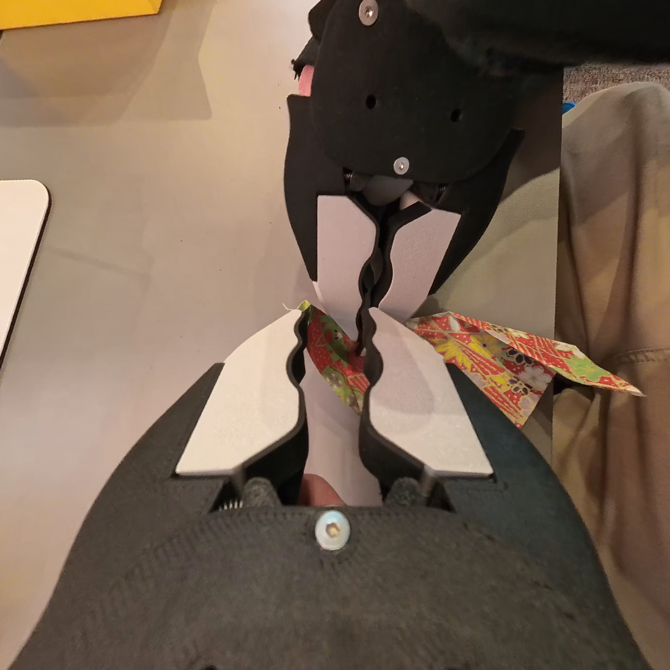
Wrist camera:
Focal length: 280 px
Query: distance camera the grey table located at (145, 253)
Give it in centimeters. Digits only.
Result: 22.9
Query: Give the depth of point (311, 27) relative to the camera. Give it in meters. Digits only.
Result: 0.090
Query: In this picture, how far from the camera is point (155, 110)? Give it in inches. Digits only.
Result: 10.1
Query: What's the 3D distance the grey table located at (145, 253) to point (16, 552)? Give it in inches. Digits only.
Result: 9.3
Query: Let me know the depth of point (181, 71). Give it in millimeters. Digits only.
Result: 259
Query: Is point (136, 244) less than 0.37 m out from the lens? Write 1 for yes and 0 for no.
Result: 1
